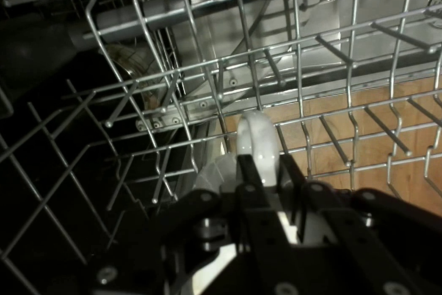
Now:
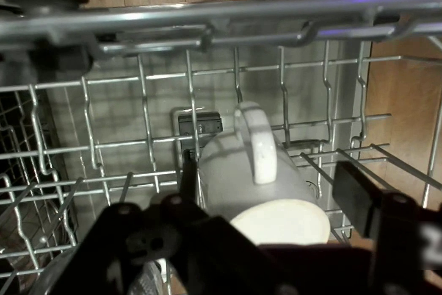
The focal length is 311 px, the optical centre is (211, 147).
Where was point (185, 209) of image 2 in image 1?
on the gripper
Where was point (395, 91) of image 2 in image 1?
out of view
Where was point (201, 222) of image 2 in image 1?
on the gripper
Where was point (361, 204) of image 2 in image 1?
on the gripper
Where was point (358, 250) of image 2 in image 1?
on the gripper
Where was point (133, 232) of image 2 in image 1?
on the gripper
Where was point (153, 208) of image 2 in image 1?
on the gripper
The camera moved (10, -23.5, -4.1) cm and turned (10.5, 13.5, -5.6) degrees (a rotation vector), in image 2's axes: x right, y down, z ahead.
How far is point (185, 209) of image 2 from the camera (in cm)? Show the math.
Same point in image 1: it moves with the camera, so can't triangulate
Estimated depth ≈ 11.6 cm
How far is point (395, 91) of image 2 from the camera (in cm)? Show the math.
Same point in image 1: out of view, so can't triangulate
Estimated depth ≈ 92.1 cm
